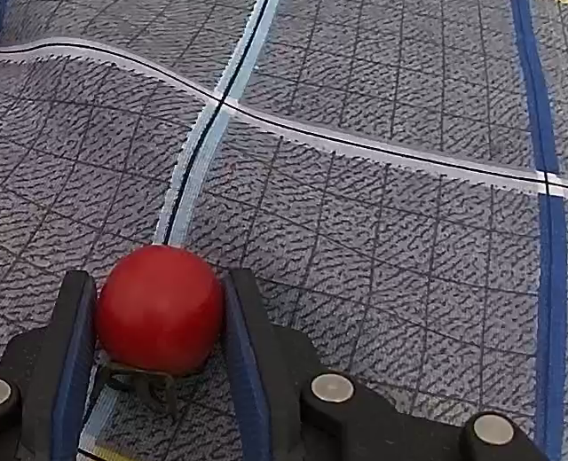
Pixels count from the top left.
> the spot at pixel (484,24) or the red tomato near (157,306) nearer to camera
The red tomato near (157,306).
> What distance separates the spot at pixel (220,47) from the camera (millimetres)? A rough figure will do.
Approx. 181 millimetres.
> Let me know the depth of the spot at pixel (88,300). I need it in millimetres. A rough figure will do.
Approx. 107 millimetres.
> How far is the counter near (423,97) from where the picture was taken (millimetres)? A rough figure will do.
Approx. 173 millimetres.
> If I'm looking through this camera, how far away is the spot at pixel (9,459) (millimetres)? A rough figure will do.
Approx. 67 millimetres.
